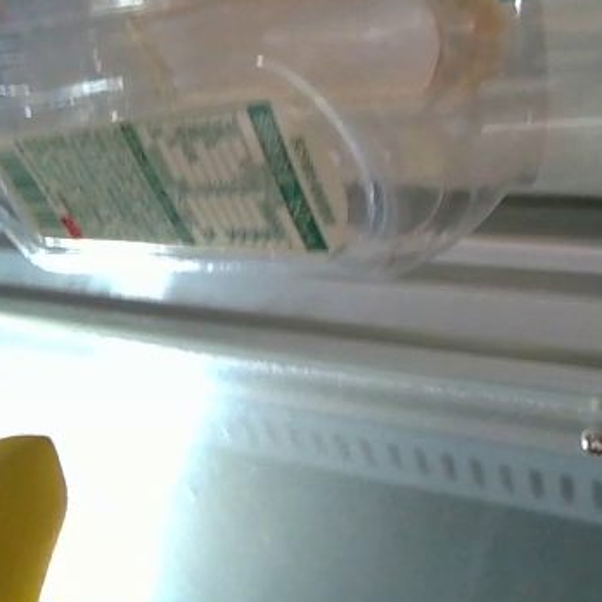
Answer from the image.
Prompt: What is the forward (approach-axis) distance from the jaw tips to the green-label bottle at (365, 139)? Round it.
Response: about 3 centimeters

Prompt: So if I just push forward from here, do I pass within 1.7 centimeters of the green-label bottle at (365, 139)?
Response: nope

